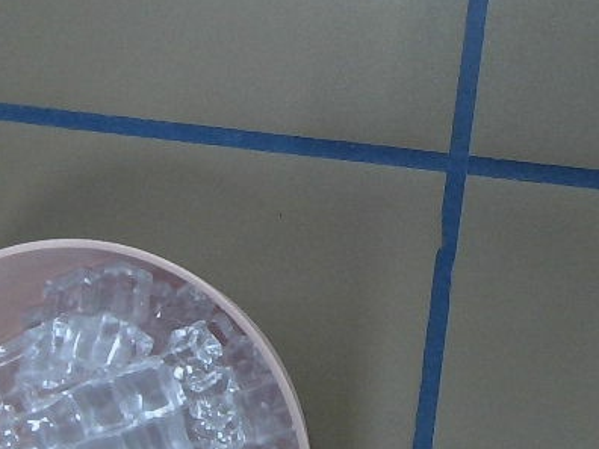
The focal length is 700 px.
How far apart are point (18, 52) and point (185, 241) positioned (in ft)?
0.472

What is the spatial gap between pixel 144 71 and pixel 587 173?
24.3 centimetres

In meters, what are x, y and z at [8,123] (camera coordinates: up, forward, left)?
(0.057, 0.405, 0.162)

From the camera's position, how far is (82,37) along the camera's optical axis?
39.8 centimetres

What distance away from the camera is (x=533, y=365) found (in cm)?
35.0

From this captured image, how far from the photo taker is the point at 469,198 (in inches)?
14.08

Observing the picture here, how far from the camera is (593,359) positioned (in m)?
0.344

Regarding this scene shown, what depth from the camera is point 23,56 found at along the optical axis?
404mm

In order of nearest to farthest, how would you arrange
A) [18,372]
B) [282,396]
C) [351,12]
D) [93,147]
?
[282,396] → [18,372] → [351,12] → [93,147]

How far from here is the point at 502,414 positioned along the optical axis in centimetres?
35.2

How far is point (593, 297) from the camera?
34.5 cm

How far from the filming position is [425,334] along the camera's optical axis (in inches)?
14.17

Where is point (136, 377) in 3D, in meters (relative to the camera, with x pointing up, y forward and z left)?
(-0.068, 0.320, 0.072)

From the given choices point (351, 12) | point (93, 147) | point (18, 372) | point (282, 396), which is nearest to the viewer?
point (282, 396)

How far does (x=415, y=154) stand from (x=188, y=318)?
14.1 centimetres

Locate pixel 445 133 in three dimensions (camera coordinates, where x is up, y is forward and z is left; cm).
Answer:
(4.8, 36.1, -7.6)

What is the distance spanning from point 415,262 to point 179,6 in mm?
190

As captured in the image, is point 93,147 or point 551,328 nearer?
point 551,328

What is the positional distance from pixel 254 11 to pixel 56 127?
12.7 cm

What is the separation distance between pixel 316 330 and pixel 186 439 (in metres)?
0.087

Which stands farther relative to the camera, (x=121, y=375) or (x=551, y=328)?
(x=551, y=328)

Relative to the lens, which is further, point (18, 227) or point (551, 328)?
point (18, 227)

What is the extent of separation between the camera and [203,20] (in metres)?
0.386
